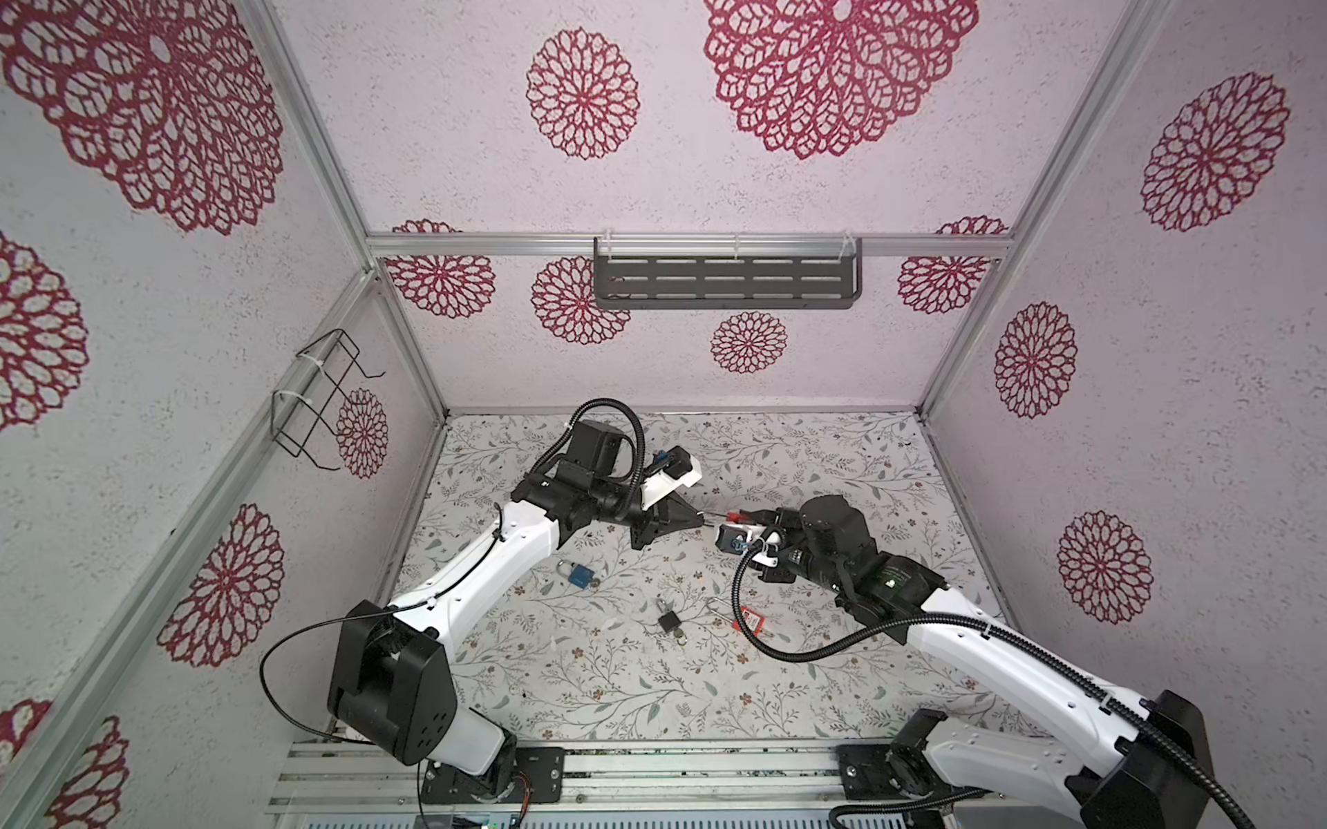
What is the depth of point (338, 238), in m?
0.90
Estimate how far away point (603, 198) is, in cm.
89.1
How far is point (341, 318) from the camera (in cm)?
86.1
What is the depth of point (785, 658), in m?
0.59
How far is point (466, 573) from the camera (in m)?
0.49
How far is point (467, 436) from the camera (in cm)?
118.8
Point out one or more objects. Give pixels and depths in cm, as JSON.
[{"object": "blue padlock", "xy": [581, 576], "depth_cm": 95.7}, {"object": "black padlock", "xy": [670, 620], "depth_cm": 90.7}]
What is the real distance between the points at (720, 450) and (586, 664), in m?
0.54
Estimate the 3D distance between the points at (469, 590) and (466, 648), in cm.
47.6
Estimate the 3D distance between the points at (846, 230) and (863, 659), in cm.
75.8
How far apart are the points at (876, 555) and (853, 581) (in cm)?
4.5
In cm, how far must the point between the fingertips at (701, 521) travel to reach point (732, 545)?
11.5
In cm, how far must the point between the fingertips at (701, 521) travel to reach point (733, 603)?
15.2
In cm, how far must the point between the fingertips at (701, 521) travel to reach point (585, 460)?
21.0
